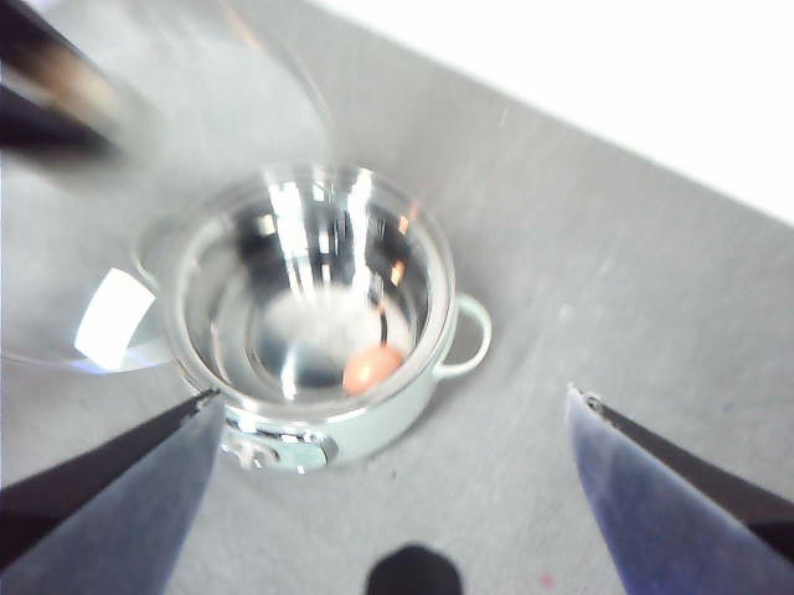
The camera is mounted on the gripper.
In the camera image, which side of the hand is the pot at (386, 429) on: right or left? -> Left
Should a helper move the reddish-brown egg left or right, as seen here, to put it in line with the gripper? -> Right
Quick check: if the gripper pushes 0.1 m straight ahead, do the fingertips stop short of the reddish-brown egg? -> Yes
